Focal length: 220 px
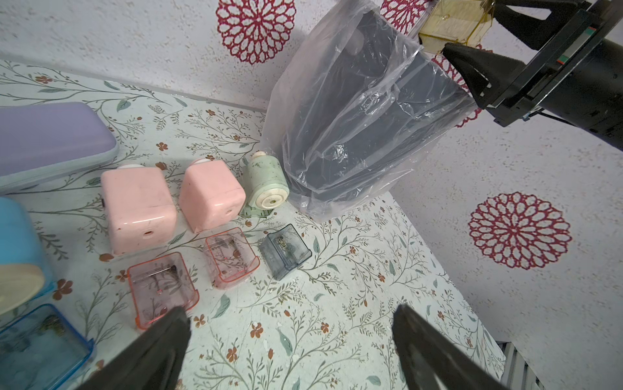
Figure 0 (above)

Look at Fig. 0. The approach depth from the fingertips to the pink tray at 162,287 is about 10.6cm.
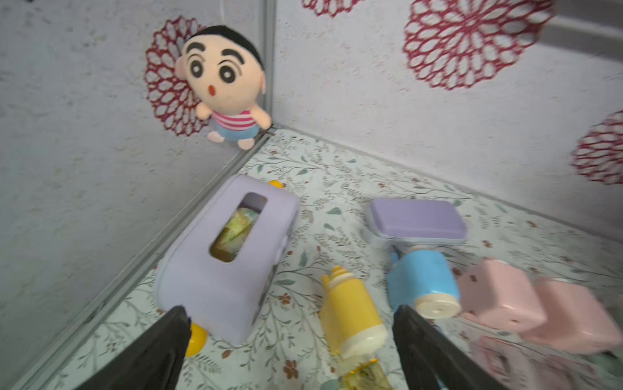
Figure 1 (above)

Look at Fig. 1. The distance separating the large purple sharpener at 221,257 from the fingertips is 16.9cm.
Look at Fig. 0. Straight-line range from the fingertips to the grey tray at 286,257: 24.2cm.
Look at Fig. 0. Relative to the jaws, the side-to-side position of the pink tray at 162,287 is 14.5cm left.
